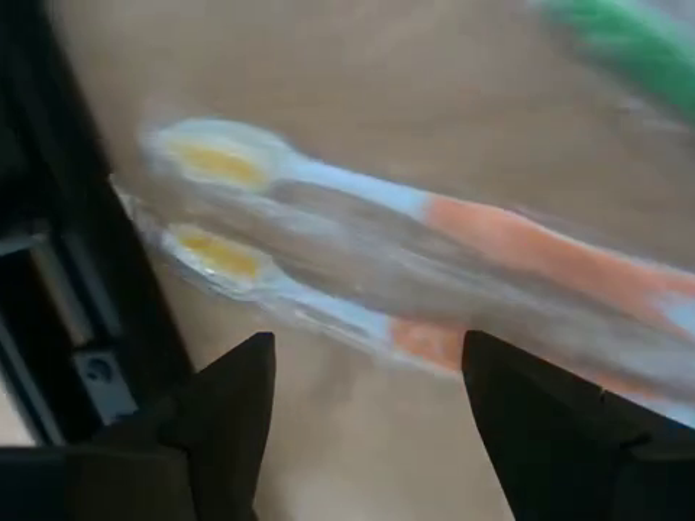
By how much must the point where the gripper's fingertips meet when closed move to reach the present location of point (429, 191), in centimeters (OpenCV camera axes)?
(1.8, -3.9, 1.8)

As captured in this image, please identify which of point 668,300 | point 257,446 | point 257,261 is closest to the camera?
point 257,446

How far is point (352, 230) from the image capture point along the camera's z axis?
0.139m

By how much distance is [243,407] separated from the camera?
0.259 feet

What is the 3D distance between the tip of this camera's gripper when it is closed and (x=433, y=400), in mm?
54

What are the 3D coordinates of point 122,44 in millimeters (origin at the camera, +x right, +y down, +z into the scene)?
(-70, -67, 142)

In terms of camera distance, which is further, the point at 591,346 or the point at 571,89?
the point at 591,346

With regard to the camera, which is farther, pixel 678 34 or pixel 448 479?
pixel 448 479

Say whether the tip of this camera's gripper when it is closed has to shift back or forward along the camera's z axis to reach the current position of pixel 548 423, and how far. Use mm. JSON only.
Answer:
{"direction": "back", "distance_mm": 36}

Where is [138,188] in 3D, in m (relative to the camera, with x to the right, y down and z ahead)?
(-0.072, -0.025, 0.158)

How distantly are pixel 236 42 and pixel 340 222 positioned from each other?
58 millimetres

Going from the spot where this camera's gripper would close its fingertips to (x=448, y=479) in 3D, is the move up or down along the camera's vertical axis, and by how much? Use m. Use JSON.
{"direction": "down", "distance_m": 0.056}

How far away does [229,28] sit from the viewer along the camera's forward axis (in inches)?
5.07

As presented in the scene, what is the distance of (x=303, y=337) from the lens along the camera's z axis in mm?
159

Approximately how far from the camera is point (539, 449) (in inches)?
3.00

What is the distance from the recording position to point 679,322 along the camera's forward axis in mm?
118

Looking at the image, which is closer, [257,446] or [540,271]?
[257,446]

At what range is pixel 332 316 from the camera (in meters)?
0.153

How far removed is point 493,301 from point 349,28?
0.269 feet

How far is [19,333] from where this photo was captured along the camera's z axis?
0.164 meters

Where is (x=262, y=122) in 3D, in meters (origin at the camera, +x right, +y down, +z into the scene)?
(-0.025, -0.040, 0.135)

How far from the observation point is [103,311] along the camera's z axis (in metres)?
0.154

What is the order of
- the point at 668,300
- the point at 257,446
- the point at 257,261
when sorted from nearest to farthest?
the point at 257,446
the point at 668,300
the point at 257,261

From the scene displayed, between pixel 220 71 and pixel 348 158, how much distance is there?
0.045 meters

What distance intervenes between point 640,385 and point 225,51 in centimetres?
14.6

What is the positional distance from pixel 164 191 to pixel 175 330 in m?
0.052

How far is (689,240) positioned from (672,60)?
40mm
